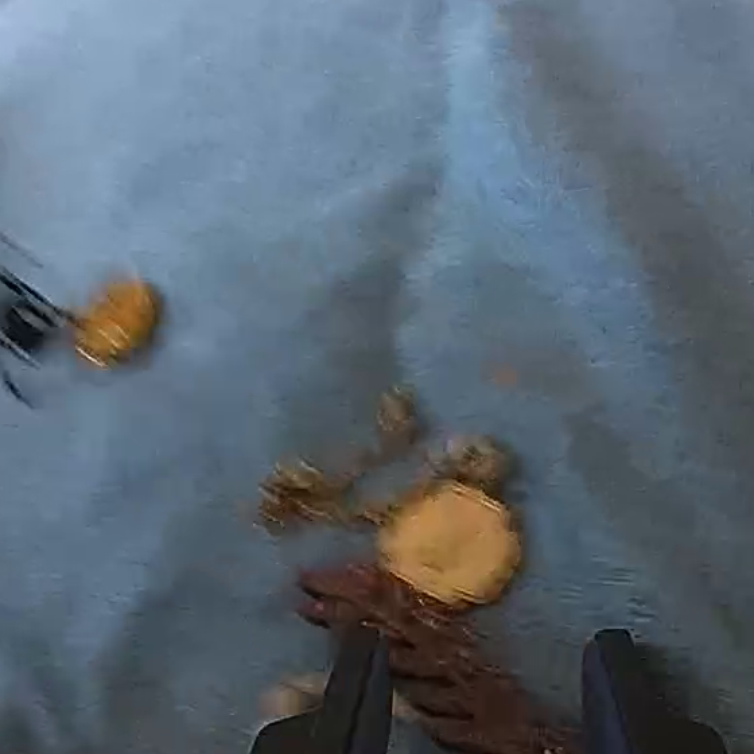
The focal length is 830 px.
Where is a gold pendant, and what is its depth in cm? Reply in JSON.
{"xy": [446, 539], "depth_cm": 14.5}
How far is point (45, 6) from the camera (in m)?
0.33
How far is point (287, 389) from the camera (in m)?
0.17
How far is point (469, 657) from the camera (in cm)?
13.3
